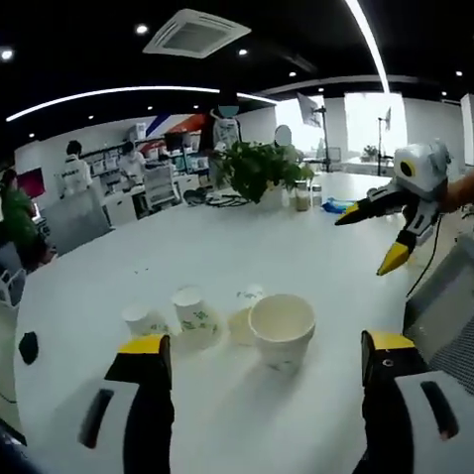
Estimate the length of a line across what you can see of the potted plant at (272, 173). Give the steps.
Real size ≈ 38.5 cm
Opposite edges: (220, 170), (311, 176)
Size in the image = sqrt((311 - 220)^2 + (176 - 170)^2) = 91 px
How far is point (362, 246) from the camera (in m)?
0.54
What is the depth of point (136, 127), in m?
3.79
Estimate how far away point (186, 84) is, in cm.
332.1
